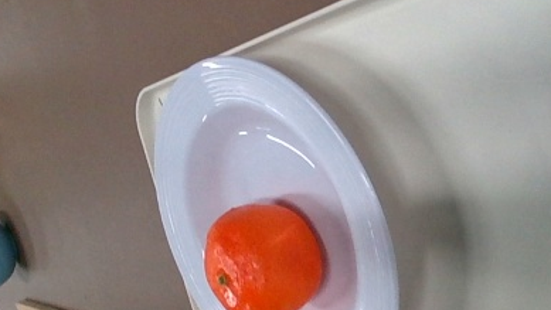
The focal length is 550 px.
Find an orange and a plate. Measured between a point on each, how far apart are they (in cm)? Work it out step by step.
Orange: pixel (264, 254), depth ≈ 31.2 cm
Plate: pixel (242, 136), depth ≈ 38.2 cm
Difference in the image plane ≈ 7.0 cm
Depth difference = 38.2 − 31.2 = 7.0 cm
Straight-line distance = √(difference in the image plane² + depth difference²) = √(7.0² + 7.0²) = 9.9 cm
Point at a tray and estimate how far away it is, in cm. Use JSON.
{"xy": [482, 79], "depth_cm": 24.1}
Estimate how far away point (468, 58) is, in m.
0.243
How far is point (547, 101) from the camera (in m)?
0.222
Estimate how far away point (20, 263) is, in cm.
97.8
